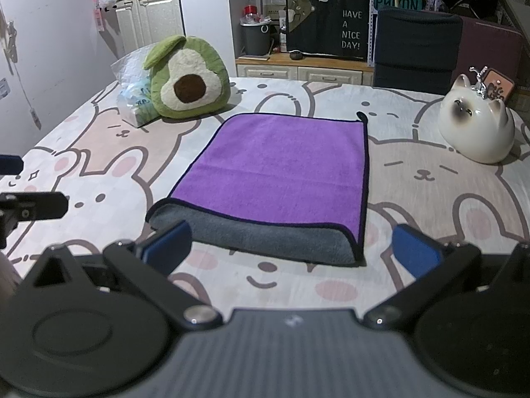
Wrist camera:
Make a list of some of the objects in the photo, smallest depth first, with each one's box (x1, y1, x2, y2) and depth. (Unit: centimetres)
1. white cat figurine: [438, 74, 515, 164], 47.3 cm
2. purple towel: [169, 114, 368, 265], 47.4 cm
3. clear plastic bag: [111, 44, 159, 127], 61.3 cm
4. avocado plush toy: [143, 36, 230, 119], 62.0 cm
5. dark fabric chair: [373, 8, 463, 95], 122.1 cm
6. black trash bin: [241, 21, 271, 56], 230.9 cm

